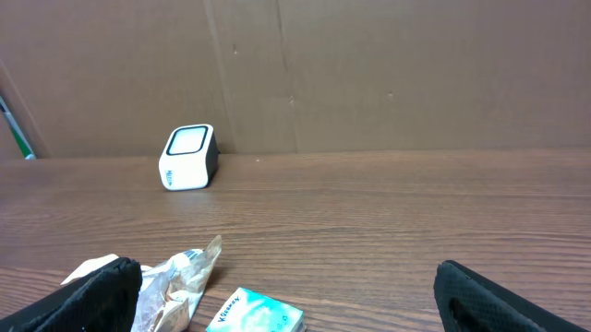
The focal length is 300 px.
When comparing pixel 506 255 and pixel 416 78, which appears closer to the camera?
pixel 506 255

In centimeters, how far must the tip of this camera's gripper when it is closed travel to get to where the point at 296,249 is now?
29.0

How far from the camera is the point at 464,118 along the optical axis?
54.4 cm

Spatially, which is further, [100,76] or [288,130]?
[100,76]

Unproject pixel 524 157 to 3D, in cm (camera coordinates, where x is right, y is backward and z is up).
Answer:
(40.0, -51.3, 1.3)

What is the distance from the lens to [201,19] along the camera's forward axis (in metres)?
0.582

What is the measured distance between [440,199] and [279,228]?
0.777 feet

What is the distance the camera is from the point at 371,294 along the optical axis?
0.990 ft

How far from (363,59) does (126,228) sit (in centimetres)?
49.2

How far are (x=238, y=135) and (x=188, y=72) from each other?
0.170 metres

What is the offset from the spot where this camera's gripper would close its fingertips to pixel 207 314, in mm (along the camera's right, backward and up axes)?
(-87, -209, -119)

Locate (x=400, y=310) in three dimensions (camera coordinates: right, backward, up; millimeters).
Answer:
(102, -282, -138)

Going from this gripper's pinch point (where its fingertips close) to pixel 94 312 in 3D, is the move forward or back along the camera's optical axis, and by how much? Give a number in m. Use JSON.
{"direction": "back", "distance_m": 0.021}

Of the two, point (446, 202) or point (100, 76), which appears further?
point (100, 76)

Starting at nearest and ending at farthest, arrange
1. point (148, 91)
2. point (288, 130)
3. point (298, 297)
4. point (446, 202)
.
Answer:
point (298, 297) < point (446, 202) < point (288, 130) < point (148, 91)

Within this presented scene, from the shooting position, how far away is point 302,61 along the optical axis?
571 mm

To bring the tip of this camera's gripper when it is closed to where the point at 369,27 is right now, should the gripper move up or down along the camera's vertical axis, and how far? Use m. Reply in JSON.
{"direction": "up", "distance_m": 0.273}

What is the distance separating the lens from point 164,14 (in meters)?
0.596

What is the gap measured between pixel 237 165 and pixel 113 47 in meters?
0.389

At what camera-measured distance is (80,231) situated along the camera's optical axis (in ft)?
1.556

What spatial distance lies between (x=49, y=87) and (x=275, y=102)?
61.3cm

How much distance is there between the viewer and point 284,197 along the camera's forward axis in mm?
492

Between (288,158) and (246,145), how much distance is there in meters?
0.114

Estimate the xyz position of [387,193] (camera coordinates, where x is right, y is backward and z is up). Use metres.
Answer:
(0.147, -0.465, -0.044)

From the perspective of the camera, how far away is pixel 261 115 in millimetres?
643

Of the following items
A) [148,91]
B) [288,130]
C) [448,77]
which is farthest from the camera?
[148,91]

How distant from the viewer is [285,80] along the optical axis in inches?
23.44
